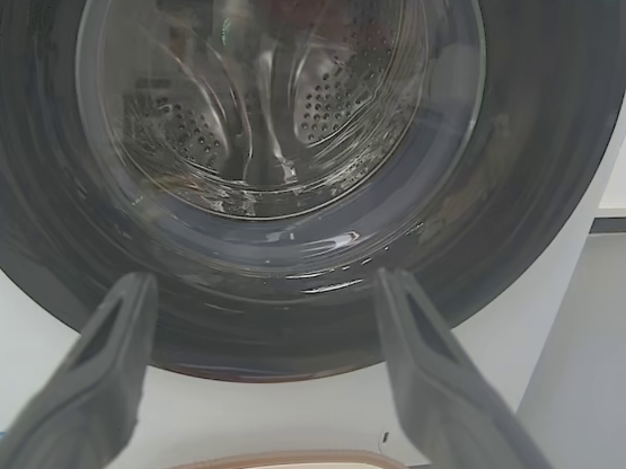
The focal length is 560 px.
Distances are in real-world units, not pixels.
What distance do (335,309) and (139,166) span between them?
201 mm

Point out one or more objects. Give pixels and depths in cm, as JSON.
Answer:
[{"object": "door", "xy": [271, 86], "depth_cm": 44.9}]

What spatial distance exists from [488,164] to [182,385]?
34.5 centimetres

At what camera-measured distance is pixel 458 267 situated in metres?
0.467

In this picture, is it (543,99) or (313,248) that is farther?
(313,248)

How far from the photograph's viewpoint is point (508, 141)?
1.415ft

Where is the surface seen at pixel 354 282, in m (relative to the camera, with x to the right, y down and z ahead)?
(0.034, 0.041, 0.471)

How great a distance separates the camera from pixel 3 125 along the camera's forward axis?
365mm

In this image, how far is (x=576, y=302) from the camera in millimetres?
1063

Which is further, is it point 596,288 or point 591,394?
point 596,288

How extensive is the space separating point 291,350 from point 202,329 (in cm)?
7.8

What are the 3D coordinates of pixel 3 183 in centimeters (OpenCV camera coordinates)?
(-21.6, -3.6, 37.5)

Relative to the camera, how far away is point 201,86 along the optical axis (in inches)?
17.21

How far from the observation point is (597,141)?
1.398ft

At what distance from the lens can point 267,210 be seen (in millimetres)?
497

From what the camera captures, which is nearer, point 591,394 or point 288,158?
point 288,158

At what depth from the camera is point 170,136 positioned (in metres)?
0.450

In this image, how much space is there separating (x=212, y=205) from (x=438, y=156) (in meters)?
0.196
